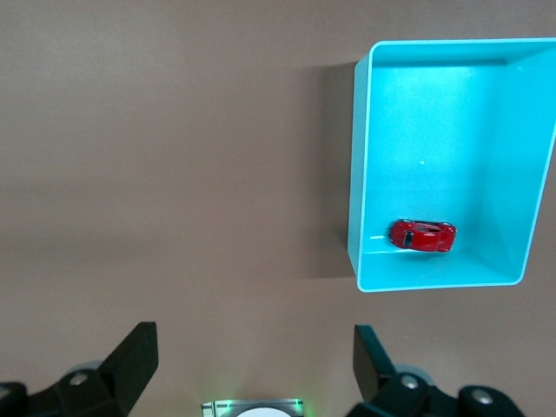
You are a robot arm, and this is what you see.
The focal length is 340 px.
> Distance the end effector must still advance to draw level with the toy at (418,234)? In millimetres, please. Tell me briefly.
I'd say 344 mm.
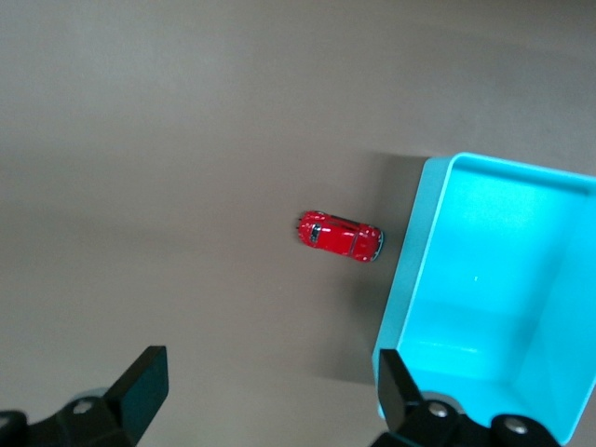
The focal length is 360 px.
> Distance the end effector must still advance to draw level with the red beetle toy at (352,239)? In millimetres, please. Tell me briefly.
I'd say 270 mm.
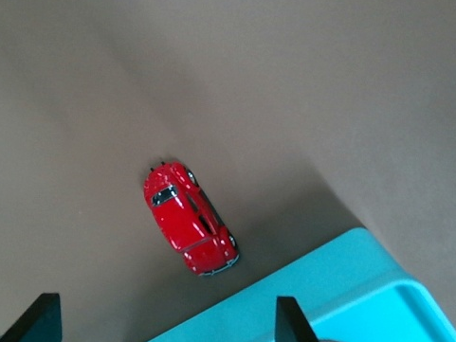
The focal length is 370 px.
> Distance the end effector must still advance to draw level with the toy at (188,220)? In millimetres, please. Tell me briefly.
I'd say 143 mm.
